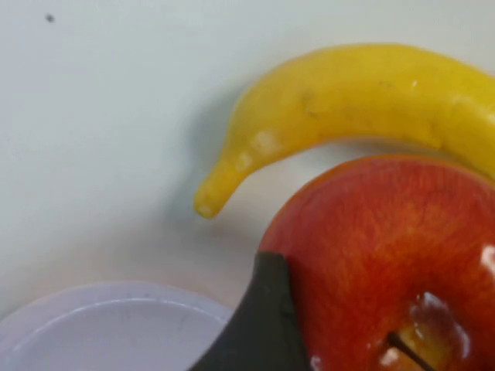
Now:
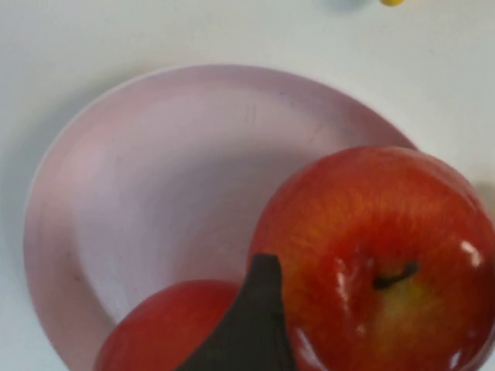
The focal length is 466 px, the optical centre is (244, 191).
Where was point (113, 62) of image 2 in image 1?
[13, 290]
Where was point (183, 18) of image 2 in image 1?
[67, 245]
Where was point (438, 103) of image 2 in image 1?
hidden
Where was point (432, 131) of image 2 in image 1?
hidden
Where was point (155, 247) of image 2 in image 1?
out of view
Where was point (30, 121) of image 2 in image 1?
out of view
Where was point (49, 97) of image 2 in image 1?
out of view
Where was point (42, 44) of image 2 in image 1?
out of view
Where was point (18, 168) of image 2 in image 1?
out of view
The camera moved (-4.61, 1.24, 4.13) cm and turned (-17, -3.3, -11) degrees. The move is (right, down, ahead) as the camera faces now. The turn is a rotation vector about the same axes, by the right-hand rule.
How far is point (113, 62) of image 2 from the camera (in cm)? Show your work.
In image 1: (13, 290)
Lens distortion: small
With the camera's turn undone = (13, 290) rotated by (17, 3.3, 11) degrees = (46, 108)
Parallax in x = 46 - 113 = -67 px
Pixels from centre = 46 - 244 = -198 px
Depth = (focal length · move right - pixels from centre · move ahead) / parallax = (466 · (-4.61) - (-198) · 4.13) / (-67) = (-2148.26 - (-817.74)) / (-67) = -1330.52 / (-67) = 19.9 cm
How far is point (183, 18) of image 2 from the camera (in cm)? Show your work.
In image 1: (67, 245)
Lens distortion: small
With the camera's turn undone = (67, 245) rotated by (17, 3.3, 11) degrees = (100, 74)
Parallax in x = 100 - 183 = -83 px
Pixels from centre = 100 - 244 = -144 px
Depth = (focal length · move right - pixels from centre · move ahead) / parallax = (466 · (-4.61) - (-144) · 4.13) / (-83) = (-2148.26 - (-594.72)) / (-83) = -1553.54 / (-83) = 18.7 cm
